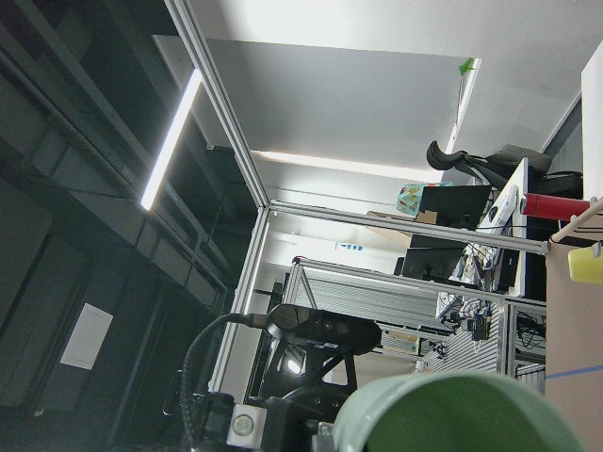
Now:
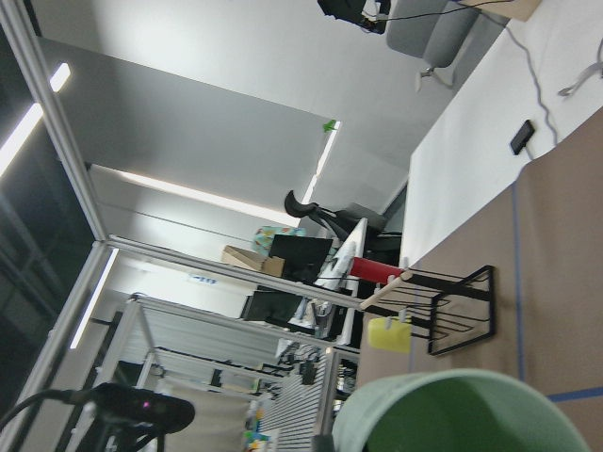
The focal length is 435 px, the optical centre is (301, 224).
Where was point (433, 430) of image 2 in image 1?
out of view
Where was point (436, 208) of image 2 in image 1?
out of view
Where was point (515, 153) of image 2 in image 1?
out of view
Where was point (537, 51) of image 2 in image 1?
out of view
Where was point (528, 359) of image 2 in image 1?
out of view
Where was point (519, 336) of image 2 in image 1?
out of view
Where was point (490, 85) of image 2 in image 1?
out of view
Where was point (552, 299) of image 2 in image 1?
out of view
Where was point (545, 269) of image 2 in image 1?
out of view
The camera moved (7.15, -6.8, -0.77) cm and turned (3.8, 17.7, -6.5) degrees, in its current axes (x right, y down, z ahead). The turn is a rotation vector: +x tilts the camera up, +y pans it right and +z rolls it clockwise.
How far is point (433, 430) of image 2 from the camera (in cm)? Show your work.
Match in image 1: out of view, so can't triangulate
Depth ≈ 22.8 cm
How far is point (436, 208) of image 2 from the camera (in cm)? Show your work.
Match in image 1: out of view, so can't triangulate
Depth ≈ 115.2 cm
